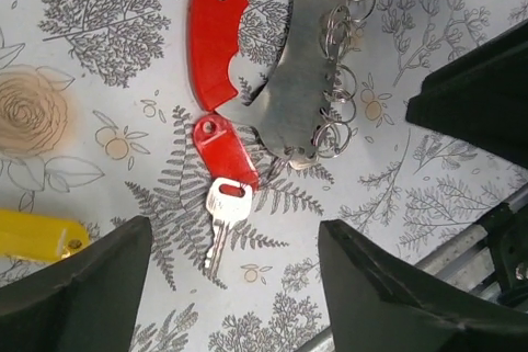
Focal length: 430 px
the bare silver key at [230, 208] camera depth - 22.9 cm
the red grip at [220, 147] distance to camera - 22.5 cm
length (the red grip at [220, 147]) - 3.9 cm
dist the red grip at [220, 147] to the yellow key at [25, 236] - 10.1 cm
the red grip at [220, 147] measured width - 2.2 cm
